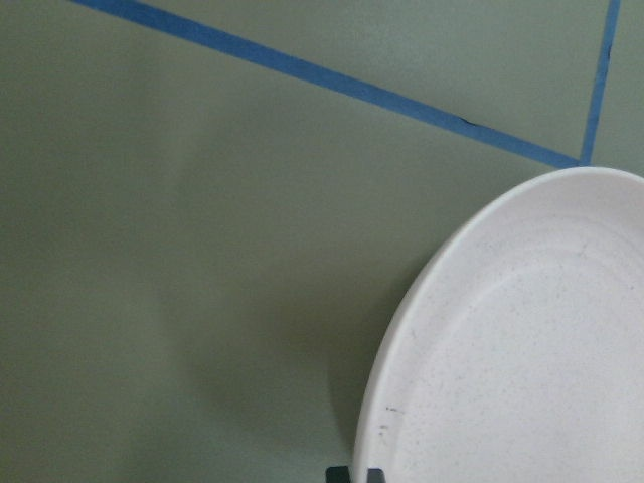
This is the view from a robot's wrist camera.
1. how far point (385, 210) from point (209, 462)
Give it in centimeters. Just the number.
16.2
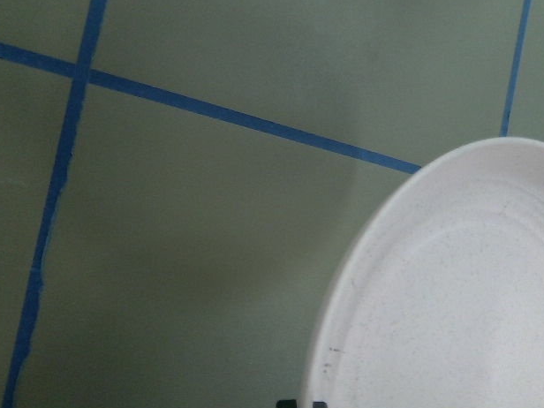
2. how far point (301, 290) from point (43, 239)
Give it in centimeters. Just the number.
20.1
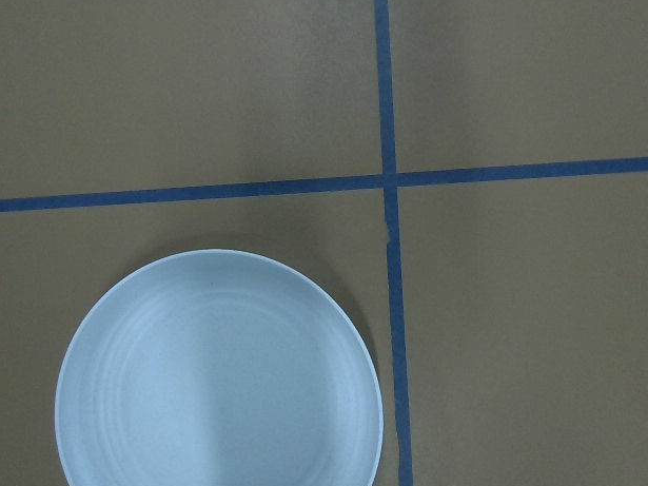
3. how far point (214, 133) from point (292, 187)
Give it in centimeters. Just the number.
7.2
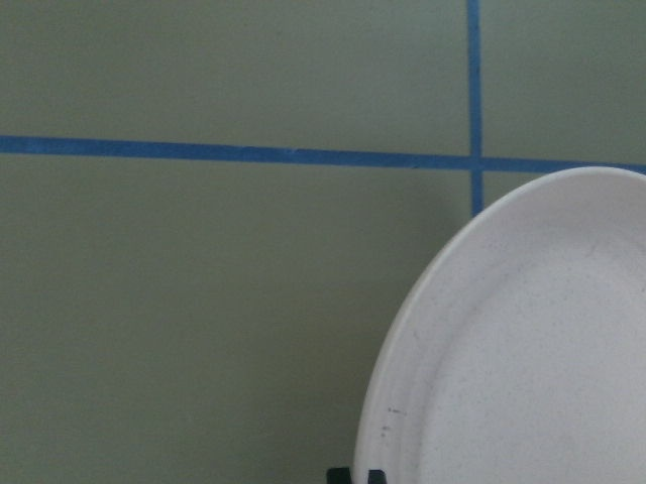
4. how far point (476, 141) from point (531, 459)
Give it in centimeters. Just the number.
21.4
